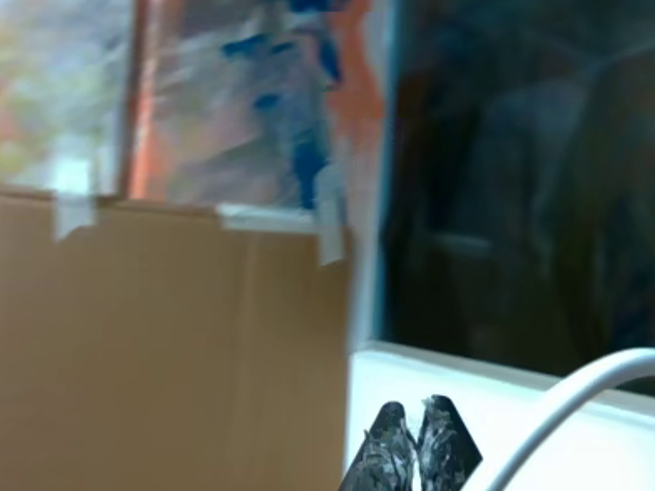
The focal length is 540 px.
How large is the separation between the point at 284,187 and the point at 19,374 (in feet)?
1.72

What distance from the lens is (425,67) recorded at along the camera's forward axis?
1050mm

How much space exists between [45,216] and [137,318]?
0.678 feet

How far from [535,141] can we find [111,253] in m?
0.69

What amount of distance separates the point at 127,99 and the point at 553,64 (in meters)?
0.70

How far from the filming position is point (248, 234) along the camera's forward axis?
1.02m

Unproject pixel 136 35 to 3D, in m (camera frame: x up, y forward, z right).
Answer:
(0.358, 0.981, -0.320)

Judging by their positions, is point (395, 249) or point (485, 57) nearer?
point (485, 57)

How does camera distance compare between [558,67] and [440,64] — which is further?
[440,64]

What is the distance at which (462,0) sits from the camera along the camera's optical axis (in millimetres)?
974

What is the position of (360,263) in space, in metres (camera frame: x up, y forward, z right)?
(-0.036, 1.104, 0.070)

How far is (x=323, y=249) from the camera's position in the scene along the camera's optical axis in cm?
107.8

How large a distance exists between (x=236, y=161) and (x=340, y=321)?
36.4cm

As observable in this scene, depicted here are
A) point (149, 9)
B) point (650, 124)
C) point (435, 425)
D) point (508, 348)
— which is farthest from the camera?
point (149, 9)

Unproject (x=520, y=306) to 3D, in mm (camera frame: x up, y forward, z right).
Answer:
(-91, 776, 288)

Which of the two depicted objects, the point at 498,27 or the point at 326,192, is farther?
the point at 326,192

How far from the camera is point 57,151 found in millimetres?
925

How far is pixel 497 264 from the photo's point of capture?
82.7cm

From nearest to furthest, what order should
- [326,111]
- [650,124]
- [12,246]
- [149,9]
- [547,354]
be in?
1. [650,124]
2. [547,354]
3. [12,246]
4. [149,9]
5. [326,111]

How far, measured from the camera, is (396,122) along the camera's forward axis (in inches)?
43.87

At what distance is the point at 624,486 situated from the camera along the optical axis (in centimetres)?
57.0

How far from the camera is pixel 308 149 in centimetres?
109.3

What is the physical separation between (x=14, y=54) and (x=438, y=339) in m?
0.81
